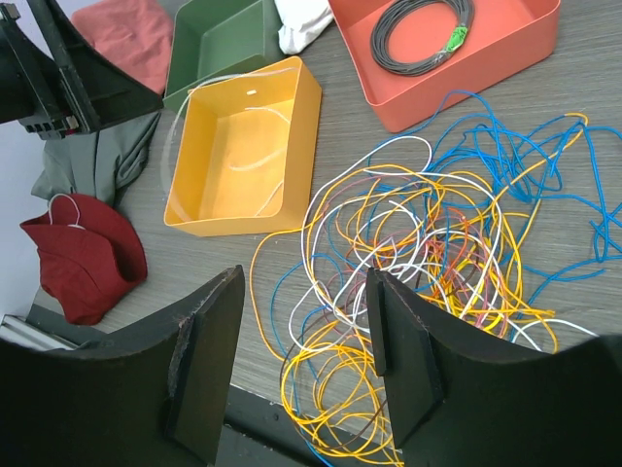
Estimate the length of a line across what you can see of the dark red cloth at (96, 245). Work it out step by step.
Real size ≈ 16.6 cm
Edges: (42, 286), (128, 222)
Size in pixels = √((128 − 42)² + (286 − 222)²) = 107 px
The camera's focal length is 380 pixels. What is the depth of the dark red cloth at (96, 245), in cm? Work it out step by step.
Distance from the camera = focal length × real size / size in pixels = 380 × 16.6 / 107 = 59.0 cm
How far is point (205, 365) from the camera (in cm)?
9.8
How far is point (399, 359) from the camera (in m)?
0.10
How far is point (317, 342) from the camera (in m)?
0.40
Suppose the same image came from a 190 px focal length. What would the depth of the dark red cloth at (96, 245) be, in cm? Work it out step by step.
Distance from the camera = focal length × real size / size in pixels = 190 × 16.6 / 107 = 29.5 cm
